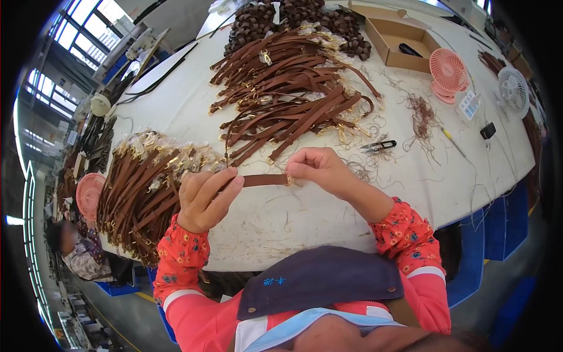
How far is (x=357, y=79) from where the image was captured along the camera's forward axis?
45.4cm

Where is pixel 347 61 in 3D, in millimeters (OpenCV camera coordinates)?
(224, -376, 456)

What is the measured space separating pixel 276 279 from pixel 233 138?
0.40 meters

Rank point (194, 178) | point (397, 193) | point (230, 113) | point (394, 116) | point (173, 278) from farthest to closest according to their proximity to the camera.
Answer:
point (230, 113)
point (394, 116)
point (397, 193)
point (173, 278)
point (194, 178)

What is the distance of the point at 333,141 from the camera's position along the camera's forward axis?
446mm

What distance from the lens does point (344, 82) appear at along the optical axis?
45.8 centimetres

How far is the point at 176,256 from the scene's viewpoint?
0.25 metres

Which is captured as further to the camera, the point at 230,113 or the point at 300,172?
the point at 230,113

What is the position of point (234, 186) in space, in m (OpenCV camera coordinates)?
(-0.055, 0.011, 0.221)

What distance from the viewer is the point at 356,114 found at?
0.44 m

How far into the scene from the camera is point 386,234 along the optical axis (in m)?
0.27

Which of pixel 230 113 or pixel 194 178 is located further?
pixel 230 113

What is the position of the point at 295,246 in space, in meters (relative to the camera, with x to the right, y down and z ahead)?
(0.043, 0.160, 0.402)

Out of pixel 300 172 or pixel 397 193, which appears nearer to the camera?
pixel 300 172

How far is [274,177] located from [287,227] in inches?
7.25

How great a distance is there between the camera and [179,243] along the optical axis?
250 millimetres

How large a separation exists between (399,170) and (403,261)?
230 millimetres

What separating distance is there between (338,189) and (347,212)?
146 mm

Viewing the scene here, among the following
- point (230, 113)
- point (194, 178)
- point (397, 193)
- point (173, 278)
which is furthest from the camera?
point (230, 113)

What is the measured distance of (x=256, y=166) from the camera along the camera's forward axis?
484mm

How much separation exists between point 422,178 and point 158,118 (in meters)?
1.02

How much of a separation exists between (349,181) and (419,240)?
0.19m

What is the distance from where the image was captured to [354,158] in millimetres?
420
